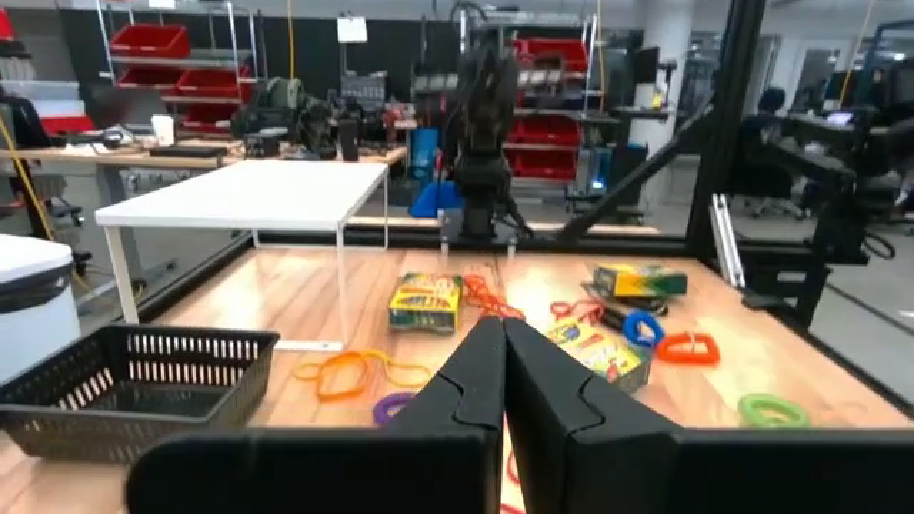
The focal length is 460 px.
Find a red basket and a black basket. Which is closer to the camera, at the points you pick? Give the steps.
Red basket: pixel (144, 40), depth: about 341.0 cm
Black basket: pixel (144, 383), depth: about 39.3 cm
Compare the depths: 39.3 < 341.0
Closer: black basket
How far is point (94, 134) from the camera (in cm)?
212.2
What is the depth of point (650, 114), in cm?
343.5
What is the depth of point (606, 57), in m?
3.75
